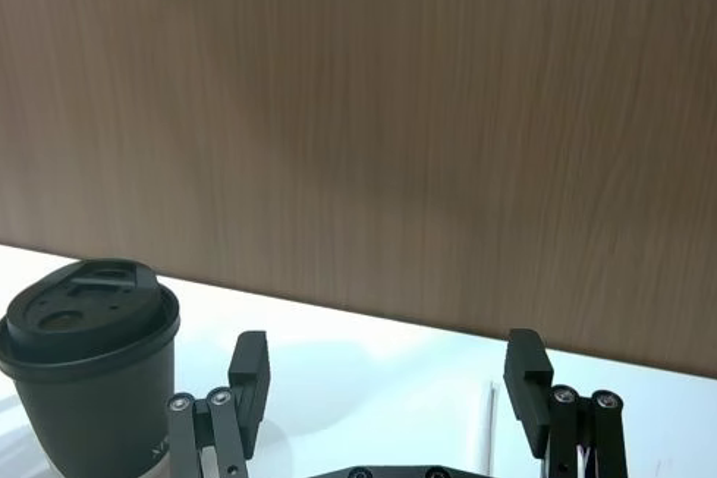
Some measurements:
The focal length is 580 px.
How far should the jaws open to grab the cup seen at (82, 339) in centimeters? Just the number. 7.6
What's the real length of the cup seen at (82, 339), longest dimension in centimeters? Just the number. 11.9
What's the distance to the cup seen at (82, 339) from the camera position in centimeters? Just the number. 25.6
